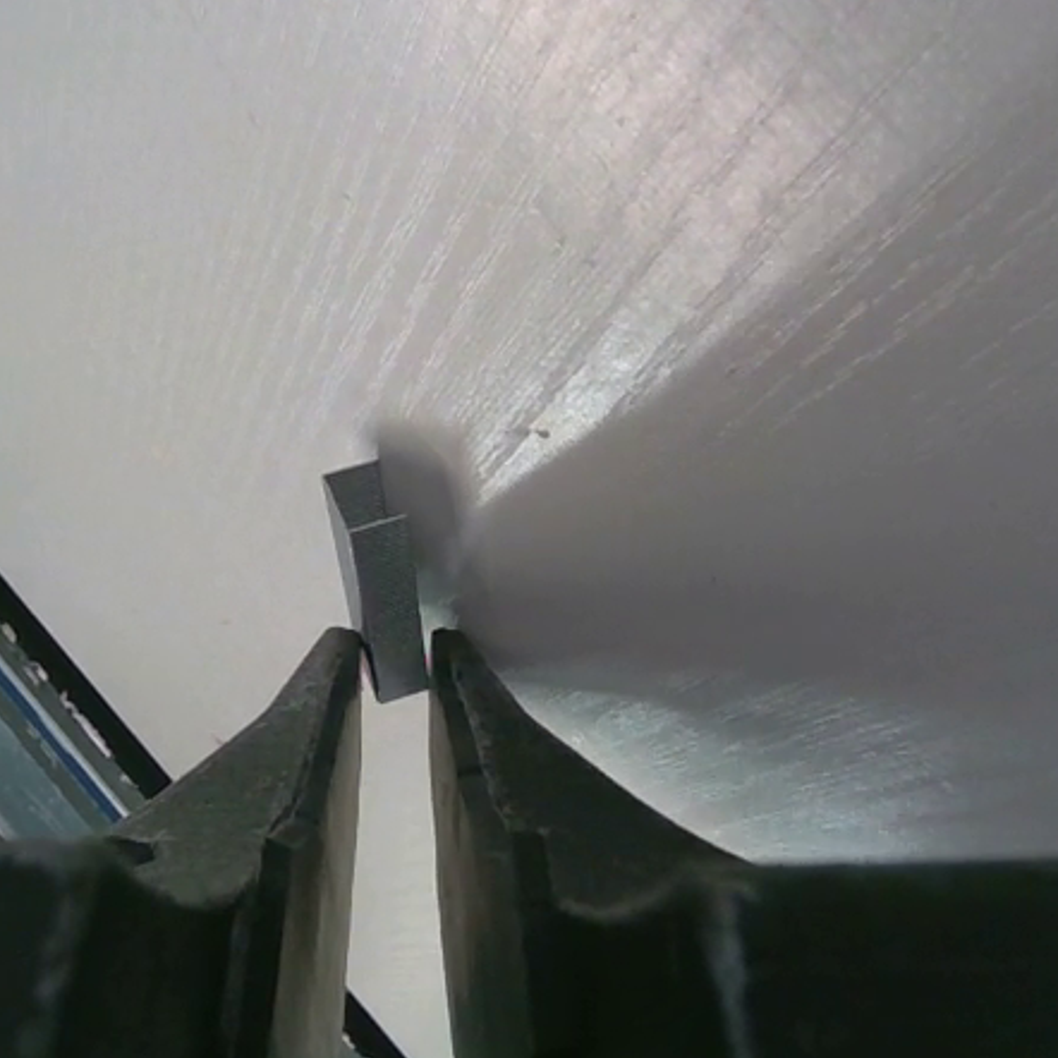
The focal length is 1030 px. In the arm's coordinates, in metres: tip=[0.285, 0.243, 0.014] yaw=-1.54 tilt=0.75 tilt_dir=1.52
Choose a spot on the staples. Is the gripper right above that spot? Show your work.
Staples: at (374, 570)
Where the gripper would land: (419, 627)
Gap right in the image ~ -0.001 m
Gap up in the image ~ 0.017 m
Image right, in the arm's axes = (cos(yaw), sin(yaw)) = (cos(-1.54), sin(-1.54)) = (0.031, -1.000)
Image up, in the arm's axes = (-sin(yaw), cos(yaw)) = (1.000, 0.031)
Move = gap right * image right + gap up * image up = -0.001 * (0.031, -1.000) + 0.017 * (1.000, 0.031) = (0.017, 0.002) m
Target = tip + move = (0.285, 0.243) + (0.017, 0.002) = (0.302, 0.245) m
Length of the move = sqrt(0.017**2 + 0.002**2) = 0.017 m
Lined up (within 0.02 m)? 0.017 < 0.02, so yes
